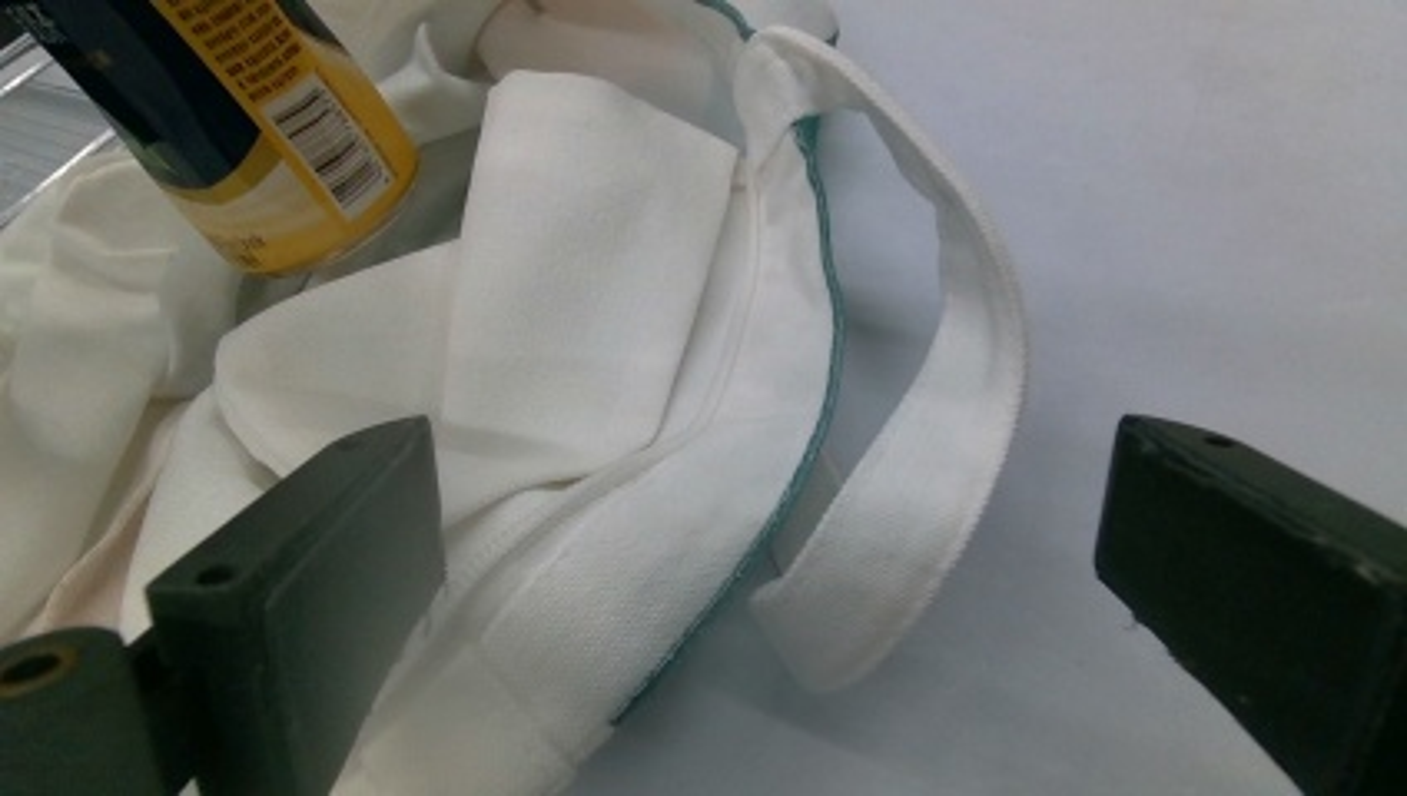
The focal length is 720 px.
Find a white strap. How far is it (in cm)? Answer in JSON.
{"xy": [841, 605], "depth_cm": 12.4}
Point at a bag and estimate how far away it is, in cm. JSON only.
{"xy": [608, 339], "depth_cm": 17.2}
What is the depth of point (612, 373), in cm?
17.0
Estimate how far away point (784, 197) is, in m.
0.173
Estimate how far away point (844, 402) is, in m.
0.194
